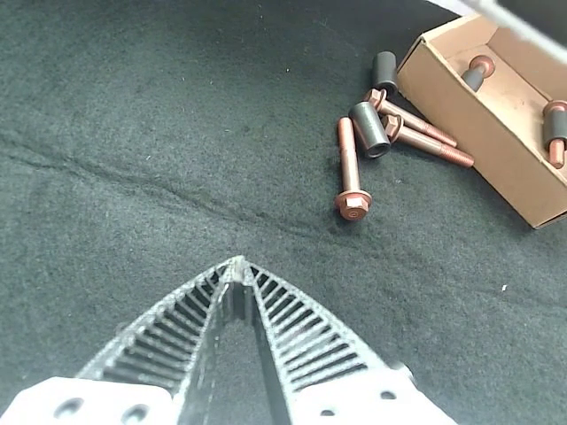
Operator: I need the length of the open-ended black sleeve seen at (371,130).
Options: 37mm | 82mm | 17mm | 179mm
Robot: 37mm
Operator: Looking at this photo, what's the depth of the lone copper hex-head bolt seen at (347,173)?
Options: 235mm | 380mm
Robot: 235mm
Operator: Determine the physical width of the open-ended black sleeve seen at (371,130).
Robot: 16mm
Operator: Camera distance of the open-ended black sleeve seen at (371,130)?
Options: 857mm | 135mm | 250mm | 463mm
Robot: 250mm
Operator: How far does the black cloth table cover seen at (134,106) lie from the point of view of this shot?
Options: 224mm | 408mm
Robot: 224mm
